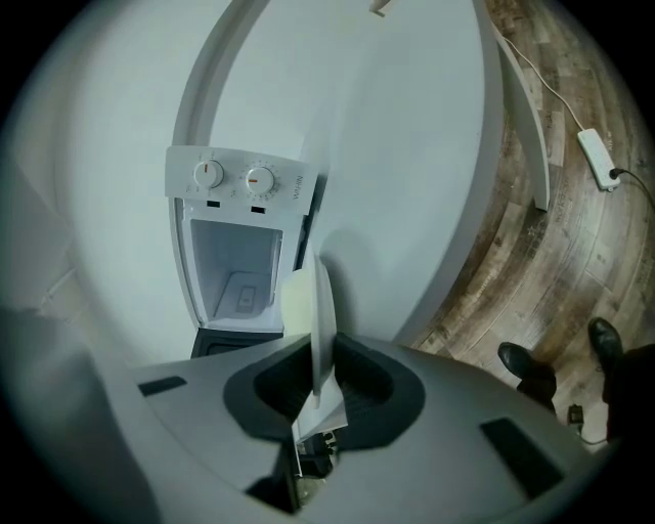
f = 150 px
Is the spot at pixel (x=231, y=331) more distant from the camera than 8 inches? yes
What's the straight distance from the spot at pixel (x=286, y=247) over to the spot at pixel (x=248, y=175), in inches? 5.8 inches
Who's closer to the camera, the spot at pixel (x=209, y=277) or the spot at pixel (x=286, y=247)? the spot at pixel (x=286, y=247)
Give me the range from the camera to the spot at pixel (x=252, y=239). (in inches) 20.7 inches
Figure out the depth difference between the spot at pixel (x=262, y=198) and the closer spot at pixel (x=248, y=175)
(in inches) 1.4 inches
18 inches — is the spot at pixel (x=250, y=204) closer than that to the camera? yes
